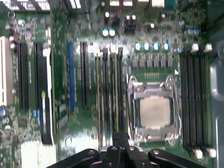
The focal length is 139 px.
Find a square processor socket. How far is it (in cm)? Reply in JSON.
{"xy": [153, 110], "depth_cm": 19.4}
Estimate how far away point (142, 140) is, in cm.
19.6
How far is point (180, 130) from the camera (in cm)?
19.9
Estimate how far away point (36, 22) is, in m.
0.189
